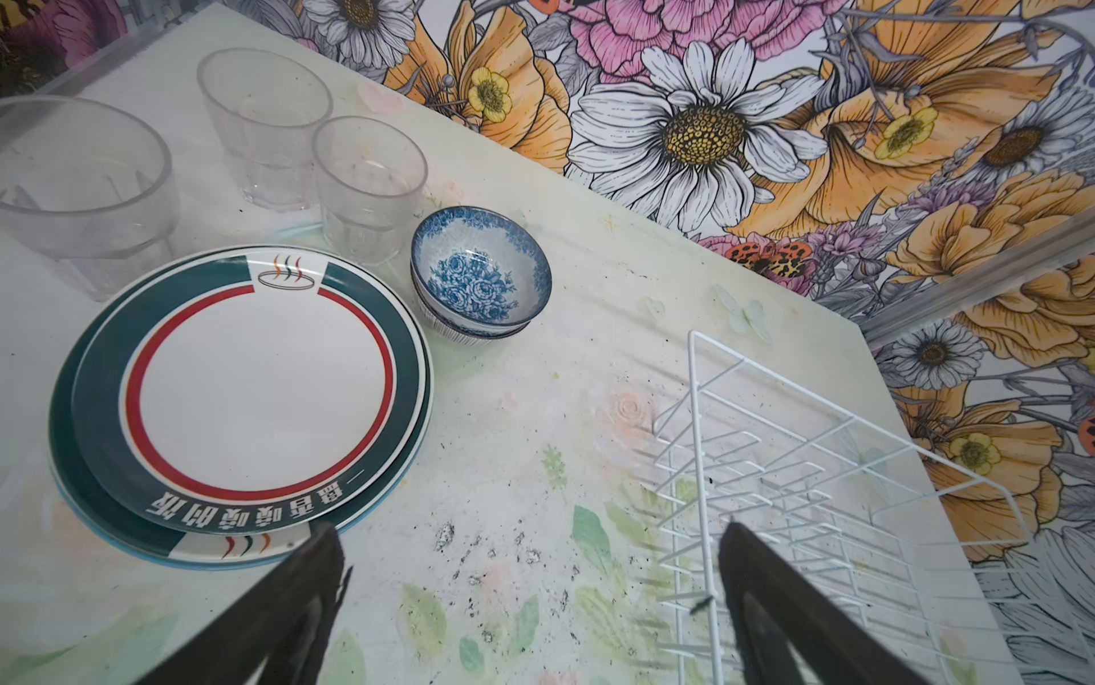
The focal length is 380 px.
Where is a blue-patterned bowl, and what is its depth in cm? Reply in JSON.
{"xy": [481, 269], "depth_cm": 36.5}
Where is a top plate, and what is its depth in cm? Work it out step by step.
Pixel: (248, 389)
Edge pixels: (194, 259), (302, 520)
Size in the image = sqrt((302 - 194)**2 + (520 - 259)**2) = 282 px
Actual size ~ 17.6 cm
Distance = focal length * actual size / size in the image = 380 * 17.6 / 282 = 23.7 cm
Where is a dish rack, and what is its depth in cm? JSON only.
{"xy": [773, 460], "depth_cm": 46.0}
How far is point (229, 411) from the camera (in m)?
0.236
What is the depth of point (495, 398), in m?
0.343
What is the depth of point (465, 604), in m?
0.261
